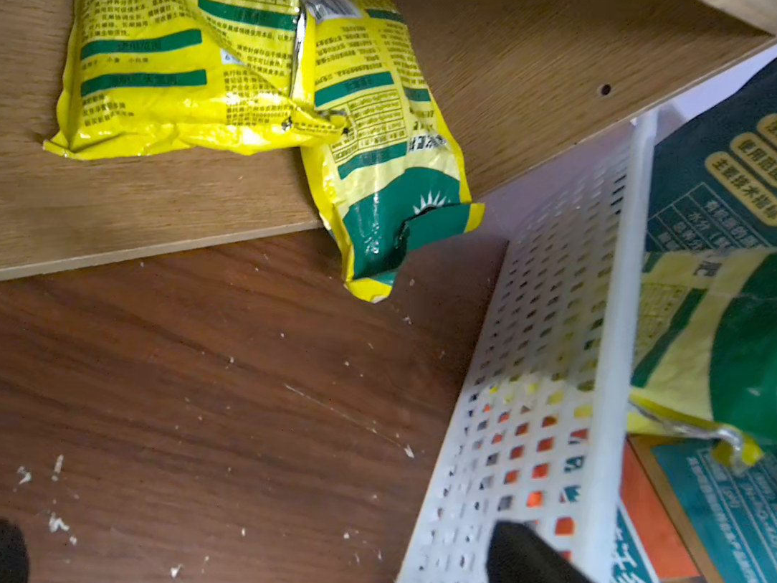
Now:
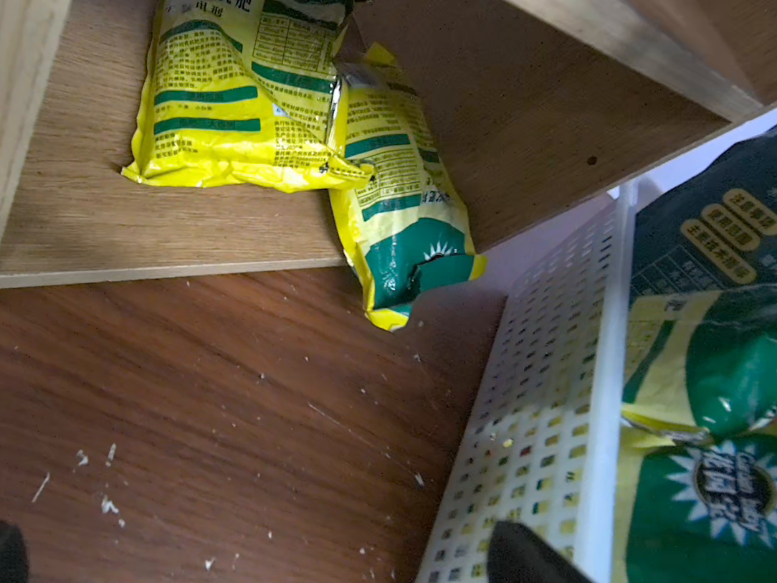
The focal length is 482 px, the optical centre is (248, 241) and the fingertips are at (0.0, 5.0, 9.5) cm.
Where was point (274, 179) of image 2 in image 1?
[228, 140]
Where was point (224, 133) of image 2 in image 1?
[164, 90]
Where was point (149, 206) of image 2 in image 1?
[85, 183]
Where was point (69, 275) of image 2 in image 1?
out of view
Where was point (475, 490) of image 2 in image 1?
[469, 466]
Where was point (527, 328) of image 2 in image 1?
[529, 282]
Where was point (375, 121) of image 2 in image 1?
[352, 59]
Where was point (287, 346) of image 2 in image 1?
[259, 324]
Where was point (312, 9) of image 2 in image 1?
out of view
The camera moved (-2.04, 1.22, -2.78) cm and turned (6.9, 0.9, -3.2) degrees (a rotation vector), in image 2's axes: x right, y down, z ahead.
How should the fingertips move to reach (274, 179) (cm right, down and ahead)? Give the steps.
Same point in image 1: (228, 140)
Lens distortion: small
Without the rotation = (228, 140) rotated by (-6.9, -0.9, 3.2) degrees = (225, 198)
Parallax in x = 225 − 274 = -49 px
Pixels from centre = 225 − 248 = -23 px
Depth = (focal length × move right − pixels from centre × move ahead) / parallax = (482 × (-2.04) − (-23) × (-2.78)) / (-49) = (-983.28 − 63.94) / (-49) = -1047.22 / (-49) = 21.4 cm
Right of the camera ≈ 1.2 cm
Down from the camera ≈ -2.6 cm
Offset = (right, down, depth) − fingertips = (1.2, -2.6, 21.4) − (0.0, 5.0, 9.5) = (1.2, -7.6, 11.9) cm
Is that point where the fingertips would close? no
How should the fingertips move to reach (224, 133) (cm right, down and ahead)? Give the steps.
Same point in image 1: (164, 90)
Lens distortion: small
Without the rotation = (164, 90) rotated by (-6.9, -0.9, 3.2) degrees = (166, 147)
Parallax in x = 166 − 224 = -58 px
Pixels from centre = 166 − 248 = -82 px
Depth = (focal length × move right − pixels from centre × move ahead) / parallax = (482 × (-2.04) − (-82) × (-2.78)) / (-58) = (-983.28 − 227.96) / (-58) = -1211.24 / (-58) = 20.9 cm
Right of the camera ≈ -1.0 cm
Down from the camera ≈ -4.4 cm
Offset = (right, down, depth) − fingertips = (-1.0, -4.4, 20.9) − (0.0, 5.0, 9.5) = (-1.0, -9.4, 11.4) cm
Is that point where the fingertips would close? no
